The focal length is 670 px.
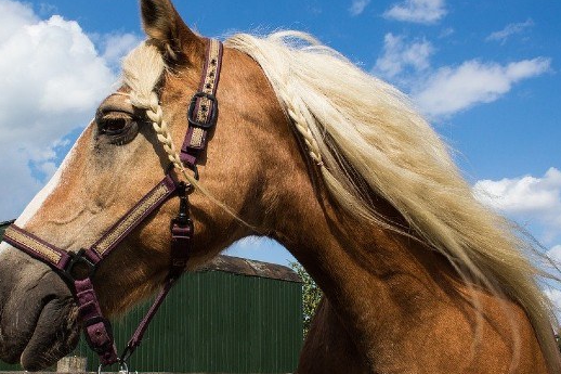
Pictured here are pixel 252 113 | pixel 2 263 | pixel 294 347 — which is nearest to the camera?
pixel 2 263

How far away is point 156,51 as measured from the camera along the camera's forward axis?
2464 millimetres

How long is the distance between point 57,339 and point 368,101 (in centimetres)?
146

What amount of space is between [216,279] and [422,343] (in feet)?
38.8

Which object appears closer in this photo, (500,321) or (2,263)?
(2,263)

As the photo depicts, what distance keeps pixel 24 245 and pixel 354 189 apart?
1.21 meters

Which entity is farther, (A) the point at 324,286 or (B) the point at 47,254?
(A) the point at 324,286

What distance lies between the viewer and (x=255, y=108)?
251 centimetres

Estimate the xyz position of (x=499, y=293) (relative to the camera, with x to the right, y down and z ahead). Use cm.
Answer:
(87, 42, 275)

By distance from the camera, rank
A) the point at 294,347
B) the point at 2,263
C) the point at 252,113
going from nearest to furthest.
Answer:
the point at 2,263 < the point at 252,113 < the point at 294,347

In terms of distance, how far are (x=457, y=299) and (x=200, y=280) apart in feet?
37.8

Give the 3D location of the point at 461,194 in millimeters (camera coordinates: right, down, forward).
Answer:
(720, 28, 2732)

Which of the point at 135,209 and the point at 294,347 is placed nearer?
the point at 135,209

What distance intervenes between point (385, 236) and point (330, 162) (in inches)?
13.9

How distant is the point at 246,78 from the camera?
8.45 ft

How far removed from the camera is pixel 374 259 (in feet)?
8.41

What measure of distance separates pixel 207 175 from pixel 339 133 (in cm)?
55

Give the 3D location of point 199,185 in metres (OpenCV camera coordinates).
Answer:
(-0.28, 0.00, 2.29)

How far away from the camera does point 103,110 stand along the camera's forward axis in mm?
2383

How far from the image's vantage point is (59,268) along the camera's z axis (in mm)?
2102

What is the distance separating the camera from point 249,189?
2.42 meters

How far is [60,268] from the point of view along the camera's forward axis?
2104mm

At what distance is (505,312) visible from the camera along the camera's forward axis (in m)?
2.71
